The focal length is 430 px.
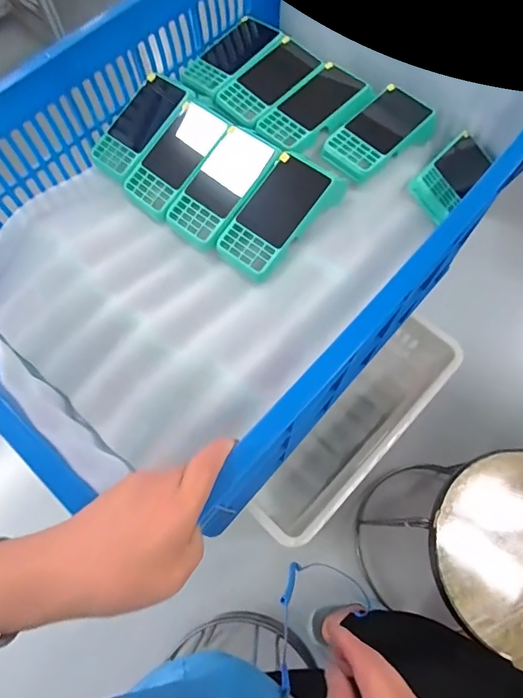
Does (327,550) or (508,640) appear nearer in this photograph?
(508,640)

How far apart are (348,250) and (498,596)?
49.8 cm

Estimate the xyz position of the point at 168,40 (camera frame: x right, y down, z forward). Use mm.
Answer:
(-124, -412, 582)

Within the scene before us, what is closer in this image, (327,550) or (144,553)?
(144,553)

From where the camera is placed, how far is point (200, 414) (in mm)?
456

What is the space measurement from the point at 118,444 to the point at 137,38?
497 millimetres

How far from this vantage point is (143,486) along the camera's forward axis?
0.903 feet

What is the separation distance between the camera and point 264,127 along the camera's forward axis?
57.5 cm

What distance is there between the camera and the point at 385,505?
3.446ft

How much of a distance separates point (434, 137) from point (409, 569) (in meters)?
0.87

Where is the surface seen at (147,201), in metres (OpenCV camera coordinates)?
(-0.143, -0.185, 0.546)

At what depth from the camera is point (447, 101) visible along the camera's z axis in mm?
612

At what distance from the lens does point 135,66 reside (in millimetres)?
565

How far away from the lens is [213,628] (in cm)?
90.1

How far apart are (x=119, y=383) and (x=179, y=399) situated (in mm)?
70

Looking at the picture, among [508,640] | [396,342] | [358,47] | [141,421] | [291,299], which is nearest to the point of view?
[141,421]

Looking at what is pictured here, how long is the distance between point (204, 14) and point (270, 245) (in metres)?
0.36

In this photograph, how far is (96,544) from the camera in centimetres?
25.5

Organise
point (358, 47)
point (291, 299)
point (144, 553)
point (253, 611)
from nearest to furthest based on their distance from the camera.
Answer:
point (144, 553)
point (291, 299)
point (358, 47)
point (253, 611)

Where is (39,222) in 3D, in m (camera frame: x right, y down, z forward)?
(-0.280, -0.159, 0.547)

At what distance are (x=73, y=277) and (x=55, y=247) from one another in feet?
0.18

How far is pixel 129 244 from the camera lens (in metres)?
0.53

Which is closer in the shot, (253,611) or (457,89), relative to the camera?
(457,89)
